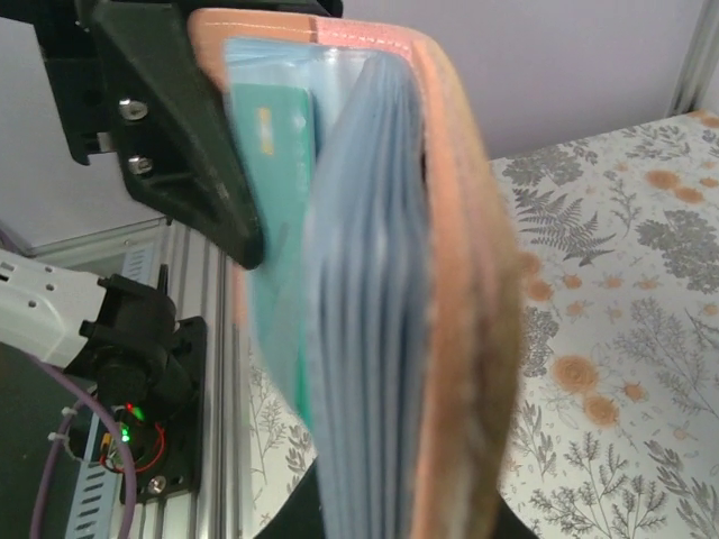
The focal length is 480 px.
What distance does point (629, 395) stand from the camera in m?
0.423

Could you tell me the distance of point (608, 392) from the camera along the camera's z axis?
429 millimetres

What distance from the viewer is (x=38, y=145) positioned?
61.6 centimetres

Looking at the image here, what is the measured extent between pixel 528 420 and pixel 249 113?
40.1 centimetres

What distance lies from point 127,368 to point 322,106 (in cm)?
36.7

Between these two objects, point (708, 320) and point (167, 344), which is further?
point (708, 320)

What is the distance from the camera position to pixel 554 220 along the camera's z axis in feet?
1.918

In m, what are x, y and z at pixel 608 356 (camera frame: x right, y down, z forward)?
(0.243, 0.085, 0.452)

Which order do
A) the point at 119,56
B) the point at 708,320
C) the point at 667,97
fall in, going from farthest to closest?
1. the point at 667,97
2. the point at 708,320
3. the point at 119,56

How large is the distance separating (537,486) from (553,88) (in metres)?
0.532

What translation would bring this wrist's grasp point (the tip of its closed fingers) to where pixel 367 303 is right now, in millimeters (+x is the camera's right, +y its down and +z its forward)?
(-7, -30, -33)

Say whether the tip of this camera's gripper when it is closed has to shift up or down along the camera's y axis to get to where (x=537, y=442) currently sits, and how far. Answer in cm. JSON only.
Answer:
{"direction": "down", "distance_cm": 11.8}

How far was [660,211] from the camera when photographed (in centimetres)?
56.5

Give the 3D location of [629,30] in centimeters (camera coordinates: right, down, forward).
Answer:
(36.3, -32.1, 62.2)

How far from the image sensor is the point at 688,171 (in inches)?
23.74

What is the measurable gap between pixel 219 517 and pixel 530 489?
267 millimetres

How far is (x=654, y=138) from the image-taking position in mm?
658

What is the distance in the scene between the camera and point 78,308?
379 millimetres

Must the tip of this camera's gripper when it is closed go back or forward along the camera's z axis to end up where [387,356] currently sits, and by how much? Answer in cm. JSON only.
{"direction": "back", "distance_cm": 3.3}

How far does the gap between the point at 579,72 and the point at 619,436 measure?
1.633 ft

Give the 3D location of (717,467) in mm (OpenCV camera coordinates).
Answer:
(292, 162, 370)

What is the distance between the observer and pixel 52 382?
0.550m

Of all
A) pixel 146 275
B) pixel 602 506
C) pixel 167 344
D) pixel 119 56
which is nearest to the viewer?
pixel 119 56

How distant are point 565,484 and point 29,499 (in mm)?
483

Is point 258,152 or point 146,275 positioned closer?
point 258,152

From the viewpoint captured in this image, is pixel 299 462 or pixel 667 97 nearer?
pixel 299 462

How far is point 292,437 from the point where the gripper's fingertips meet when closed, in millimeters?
392
